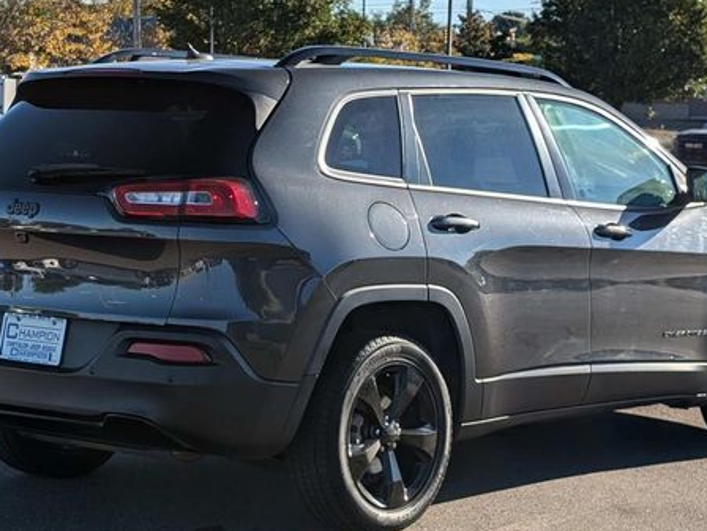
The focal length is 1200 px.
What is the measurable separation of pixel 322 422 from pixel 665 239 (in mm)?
2109

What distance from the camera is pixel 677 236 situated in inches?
221

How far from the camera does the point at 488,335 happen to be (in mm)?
4761

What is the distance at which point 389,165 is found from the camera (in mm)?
4587

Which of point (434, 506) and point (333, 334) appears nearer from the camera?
point (333, 334)

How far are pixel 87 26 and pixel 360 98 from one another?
4.89 feet

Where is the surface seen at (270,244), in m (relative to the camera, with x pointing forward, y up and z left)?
(4.02, 0.07, 0.28)

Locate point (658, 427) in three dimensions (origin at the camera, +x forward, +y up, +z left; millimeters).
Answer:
(6524, -872, -1647)

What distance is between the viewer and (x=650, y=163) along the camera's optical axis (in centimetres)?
577

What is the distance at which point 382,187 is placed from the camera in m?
4.49

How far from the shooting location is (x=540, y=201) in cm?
508

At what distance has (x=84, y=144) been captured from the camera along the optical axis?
432 cm

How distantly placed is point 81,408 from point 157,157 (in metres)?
0.89

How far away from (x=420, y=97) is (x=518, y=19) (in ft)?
5.51

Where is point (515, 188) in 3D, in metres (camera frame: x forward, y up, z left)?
(5.02, 0.32, -0.67)

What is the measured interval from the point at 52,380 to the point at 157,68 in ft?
3.87

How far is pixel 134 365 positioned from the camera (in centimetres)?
392

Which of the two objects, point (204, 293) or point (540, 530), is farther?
point (540, 530)

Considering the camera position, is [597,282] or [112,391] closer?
[112,391]

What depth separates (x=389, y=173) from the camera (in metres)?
4.57

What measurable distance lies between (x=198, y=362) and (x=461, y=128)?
5.48ft
